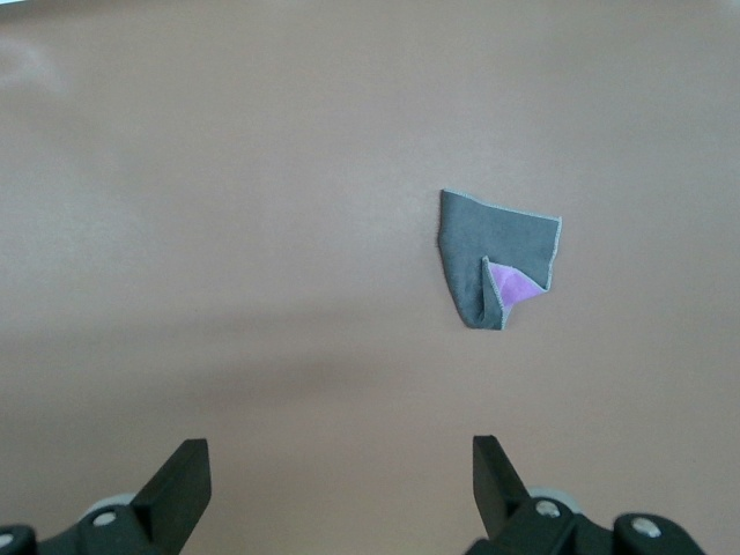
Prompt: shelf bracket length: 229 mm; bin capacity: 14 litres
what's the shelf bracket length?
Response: it's 229 mm

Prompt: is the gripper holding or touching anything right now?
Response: no, the gripper isn't holding or touching anything.

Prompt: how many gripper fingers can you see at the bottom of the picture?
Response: there are two gripper fingers.

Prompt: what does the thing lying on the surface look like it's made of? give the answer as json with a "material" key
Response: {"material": "fabric"}

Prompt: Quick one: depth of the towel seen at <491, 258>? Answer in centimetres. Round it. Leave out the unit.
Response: 65

